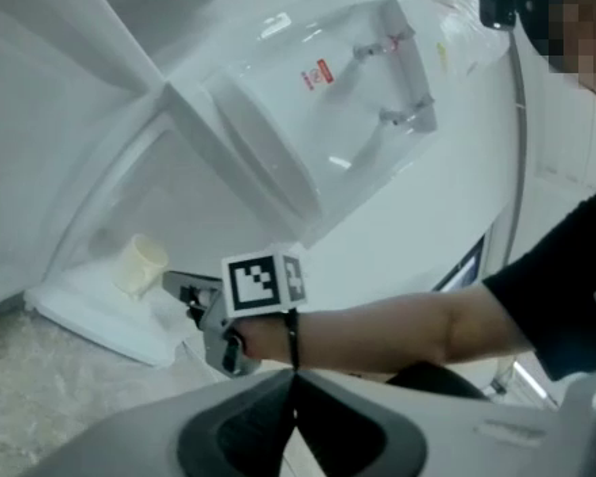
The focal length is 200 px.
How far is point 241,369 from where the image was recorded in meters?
0.219

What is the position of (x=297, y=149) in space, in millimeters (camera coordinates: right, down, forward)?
(0, -121, 272)

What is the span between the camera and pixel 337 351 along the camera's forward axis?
0.216 m

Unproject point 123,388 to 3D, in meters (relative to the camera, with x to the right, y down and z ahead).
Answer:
(-0.285, 0.236, 0.210)

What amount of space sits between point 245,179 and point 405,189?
0.963 m

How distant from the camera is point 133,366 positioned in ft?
0.840

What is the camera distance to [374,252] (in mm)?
1056

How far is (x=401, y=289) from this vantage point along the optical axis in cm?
134.8

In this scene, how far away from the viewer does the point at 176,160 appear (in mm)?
240

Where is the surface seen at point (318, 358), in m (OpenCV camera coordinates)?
(0.027, 0.142, 0.218)

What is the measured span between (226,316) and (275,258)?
8.9cm

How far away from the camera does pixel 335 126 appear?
11.07 inches

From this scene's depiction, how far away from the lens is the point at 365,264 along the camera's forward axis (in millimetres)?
1065

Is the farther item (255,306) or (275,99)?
(275,99)

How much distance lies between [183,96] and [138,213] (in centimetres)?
20.1

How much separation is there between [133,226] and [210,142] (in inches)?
8.10

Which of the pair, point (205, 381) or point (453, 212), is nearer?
point (205, 381)

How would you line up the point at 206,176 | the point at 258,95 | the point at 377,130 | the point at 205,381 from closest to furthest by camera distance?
the point at 258,95, the point at 206,176, the point at 377,130, the point at 205,381

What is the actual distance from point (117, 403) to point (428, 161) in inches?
55.21

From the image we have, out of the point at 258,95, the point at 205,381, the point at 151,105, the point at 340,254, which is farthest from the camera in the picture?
the point at 340,254

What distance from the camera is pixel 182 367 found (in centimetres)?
34.8

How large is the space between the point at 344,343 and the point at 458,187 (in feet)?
4.792

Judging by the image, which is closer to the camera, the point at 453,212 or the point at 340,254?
the point at 340,254
